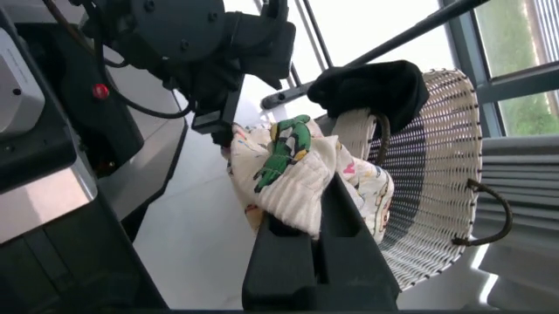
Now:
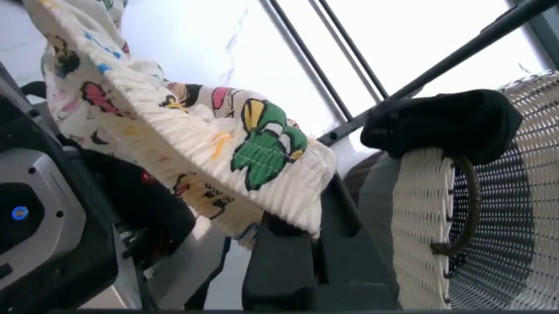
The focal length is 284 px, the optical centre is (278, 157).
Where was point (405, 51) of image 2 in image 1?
[356, 36]
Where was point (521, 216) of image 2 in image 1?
[415, 183]
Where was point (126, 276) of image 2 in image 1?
[83, 164]
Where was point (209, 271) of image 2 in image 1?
[149, 194]
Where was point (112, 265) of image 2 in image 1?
[68, 151]
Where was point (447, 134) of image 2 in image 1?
[375, 97]
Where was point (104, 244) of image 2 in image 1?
[61, 132]
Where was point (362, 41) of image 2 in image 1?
[322, 16]
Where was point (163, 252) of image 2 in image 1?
[101, 173]
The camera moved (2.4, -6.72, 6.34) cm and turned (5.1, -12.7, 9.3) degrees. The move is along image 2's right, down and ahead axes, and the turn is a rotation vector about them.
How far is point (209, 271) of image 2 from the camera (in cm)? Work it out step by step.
In image 1: (149, 194)
Lens distortion: small
Corrected for the turn = (149, 194) rotated by (-5.1, 12.7, -9.3) degrees = (226, 231)
Disparity in y = 231 − 271 = -40 px
Pixels from centre = 231 − 157 = 74 px
Depth = (focal length × move down − pixels from centre × move ahead) / disparity = (284 × (-6.72) − 74 × 6.34) / (-40) = (-1908.48 − 469.16) / (-40) = -2377.64 / (-40) = 59.4 cm
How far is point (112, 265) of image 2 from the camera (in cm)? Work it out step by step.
In image 1: (68, 151)
Lens distortion: small
Corrected for the turn = (68, 151) rotated by (-5.1, 12.7, -9.3) degrees = (155, 201)
Disparity in y = 201 − 265 = -64 px
Pixels from centre = 201 − 157 = 44 px
Depth = (focal length × move down − pixels from centre × move ahead) / disparity = (284 × (-6.72) − 44 × 6.34) / (-64) = (-1908.48 − 278.96) / (-64) = -2187.44 / (-64) = 34.2 cm
